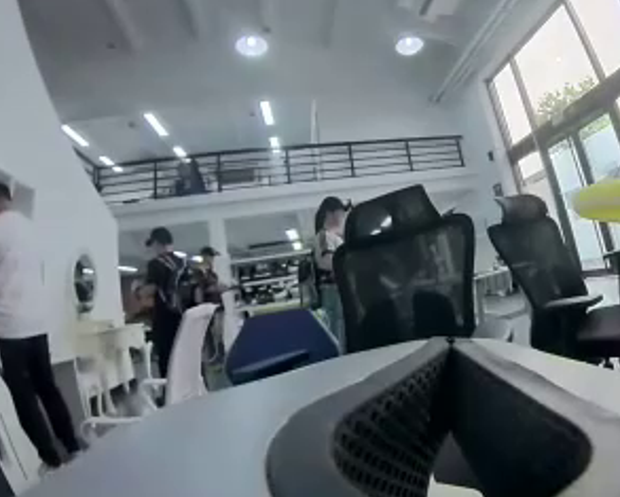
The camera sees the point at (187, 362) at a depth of 1.21 metres.
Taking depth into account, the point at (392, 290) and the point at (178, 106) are 6.86 metres apart.
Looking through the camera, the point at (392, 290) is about 1.02 metres away.
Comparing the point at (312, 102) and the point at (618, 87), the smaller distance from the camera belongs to the point at (618, 87).
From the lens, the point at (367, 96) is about 6.21 metres away.
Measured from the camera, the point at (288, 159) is 6.36 metres away.
